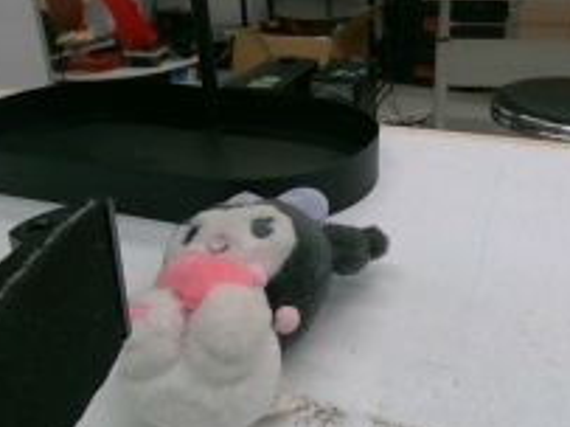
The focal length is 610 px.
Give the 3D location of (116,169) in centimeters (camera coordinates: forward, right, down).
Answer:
(34.0, -9.0, -2.4)

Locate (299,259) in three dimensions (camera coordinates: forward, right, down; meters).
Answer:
(0.220, 0.006, 0.016)

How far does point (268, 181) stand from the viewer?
0.32 meters

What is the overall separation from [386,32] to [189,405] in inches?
113.18

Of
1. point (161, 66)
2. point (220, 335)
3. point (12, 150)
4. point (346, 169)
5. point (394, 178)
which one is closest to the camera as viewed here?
point (220, 335)

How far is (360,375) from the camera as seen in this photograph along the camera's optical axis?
22.5cm

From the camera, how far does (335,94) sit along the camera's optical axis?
1814 mm

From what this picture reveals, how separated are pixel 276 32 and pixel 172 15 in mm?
746

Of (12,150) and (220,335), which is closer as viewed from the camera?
(220,335)

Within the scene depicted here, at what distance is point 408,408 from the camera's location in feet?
0.68

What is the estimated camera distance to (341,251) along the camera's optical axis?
25.1 cm

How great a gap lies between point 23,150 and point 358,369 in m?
0.33

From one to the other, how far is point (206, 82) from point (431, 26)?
2525 millimetres

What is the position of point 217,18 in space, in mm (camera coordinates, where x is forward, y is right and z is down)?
(3489, -374, -1110)

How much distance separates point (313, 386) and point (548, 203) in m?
0.20

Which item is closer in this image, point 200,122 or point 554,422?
point 554,422

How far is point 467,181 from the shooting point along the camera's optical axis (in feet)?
1.23

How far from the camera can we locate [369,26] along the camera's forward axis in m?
2.81

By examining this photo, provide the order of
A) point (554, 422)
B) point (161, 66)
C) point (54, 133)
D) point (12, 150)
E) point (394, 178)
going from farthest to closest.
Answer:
point (161, 66) → point (54, 133) → point (12, 150) → point (394, 178) → point (554, 422)

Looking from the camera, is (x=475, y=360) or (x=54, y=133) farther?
(x=54, y=133)

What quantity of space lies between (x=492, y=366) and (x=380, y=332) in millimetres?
46

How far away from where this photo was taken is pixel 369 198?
1.179 feet

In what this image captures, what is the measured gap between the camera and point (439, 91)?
184.4 cm
